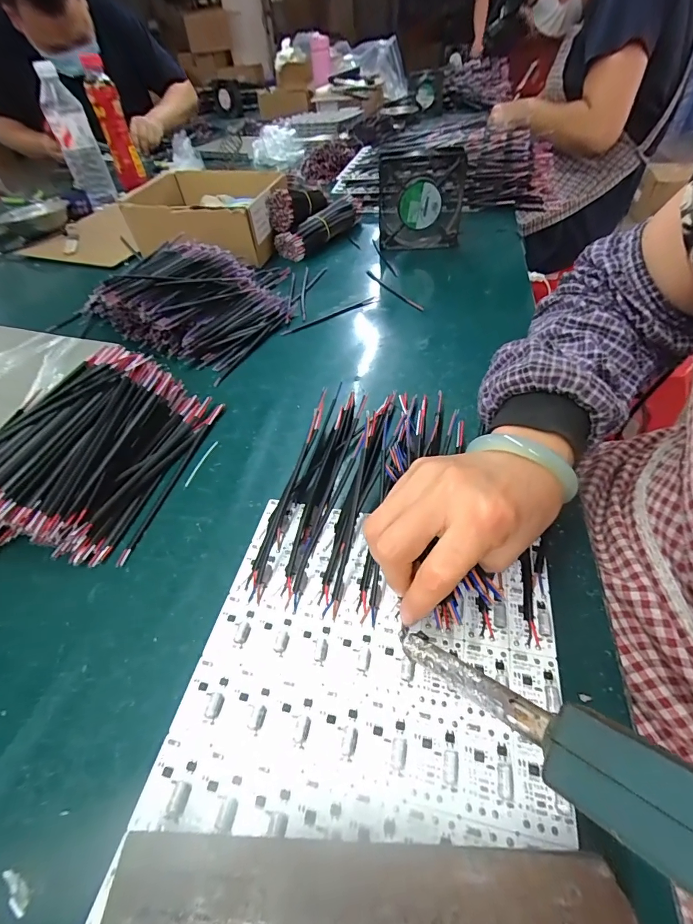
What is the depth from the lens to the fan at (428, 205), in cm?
57.5
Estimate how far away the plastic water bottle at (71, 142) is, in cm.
81.8
